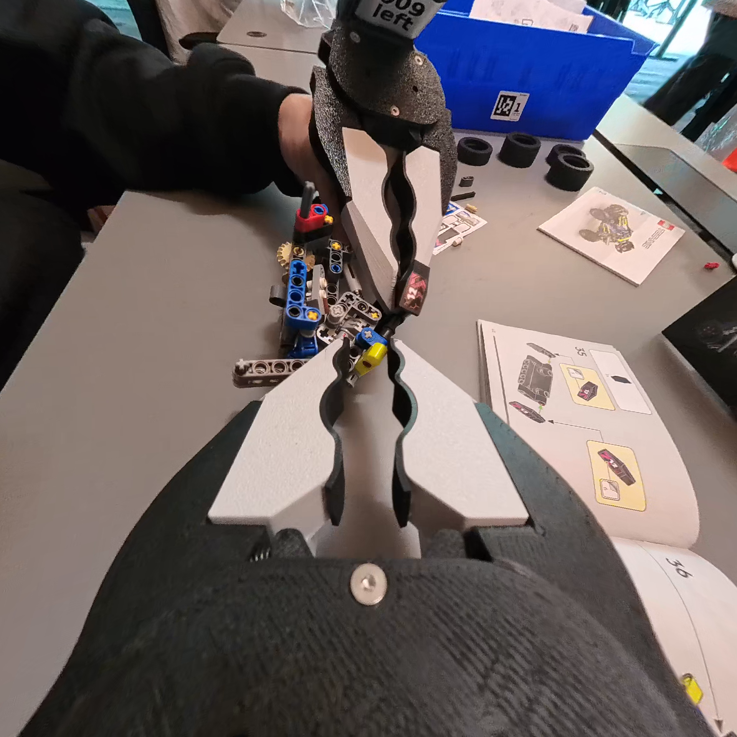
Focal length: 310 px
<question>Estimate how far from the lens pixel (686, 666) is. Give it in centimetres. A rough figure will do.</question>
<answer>That's 12 cm.</answer>
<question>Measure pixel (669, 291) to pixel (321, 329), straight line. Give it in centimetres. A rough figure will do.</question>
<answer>Approximately 32 cm.</answer>
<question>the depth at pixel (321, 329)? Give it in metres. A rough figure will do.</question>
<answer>It's roughly 0.15 m from the lens.</answer>
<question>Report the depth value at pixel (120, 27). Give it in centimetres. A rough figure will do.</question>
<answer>Looks like 263 cm.</answer>
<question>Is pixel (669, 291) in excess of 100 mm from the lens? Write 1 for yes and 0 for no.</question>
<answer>1</answer>
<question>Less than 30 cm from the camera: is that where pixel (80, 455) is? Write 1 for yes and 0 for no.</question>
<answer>1</answer>
